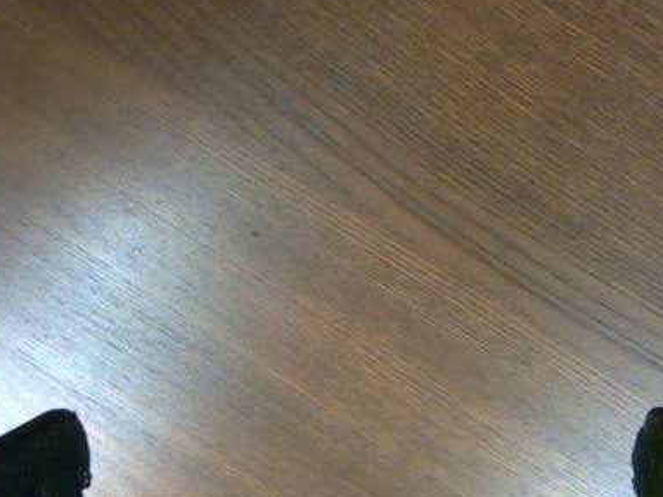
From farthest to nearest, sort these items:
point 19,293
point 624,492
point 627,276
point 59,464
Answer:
point 19,293
point 624,492
point 627,276
point 59,464

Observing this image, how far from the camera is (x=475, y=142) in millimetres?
207

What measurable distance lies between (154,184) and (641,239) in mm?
207

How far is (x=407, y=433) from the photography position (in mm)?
265

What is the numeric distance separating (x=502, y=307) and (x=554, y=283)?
23 millimetres

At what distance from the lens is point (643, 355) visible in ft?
0.700

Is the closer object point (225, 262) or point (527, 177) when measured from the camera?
point (527, 177)

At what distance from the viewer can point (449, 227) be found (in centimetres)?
22.2

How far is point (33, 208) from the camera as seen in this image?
0.971 ft

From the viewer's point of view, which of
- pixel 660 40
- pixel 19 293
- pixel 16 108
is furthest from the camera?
pixel 19 293

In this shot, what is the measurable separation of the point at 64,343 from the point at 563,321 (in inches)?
10.40

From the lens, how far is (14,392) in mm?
355

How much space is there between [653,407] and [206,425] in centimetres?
21.8

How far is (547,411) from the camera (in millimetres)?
236

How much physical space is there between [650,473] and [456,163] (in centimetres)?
14.2

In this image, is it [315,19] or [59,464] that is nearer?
[59,464]

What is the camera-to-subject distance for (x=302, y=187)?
23.9cm

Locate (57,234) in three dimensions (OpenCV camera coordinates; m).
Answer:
(-0.139, -0.007, 0.296)

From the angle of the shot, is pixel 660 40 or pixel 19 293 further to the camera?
pixel 19 293

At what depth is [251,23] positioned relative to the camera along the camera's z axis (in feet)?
0.726

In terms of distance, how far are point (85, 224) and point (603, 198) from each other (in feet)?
0.782

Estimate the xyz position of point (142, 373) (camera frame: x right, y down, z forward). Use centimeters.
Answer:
(-10.1, 6.7, 31.1)

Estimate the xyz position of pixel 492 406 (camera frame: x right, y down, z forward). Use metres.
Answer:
(0.071, 0.069, 0.245)
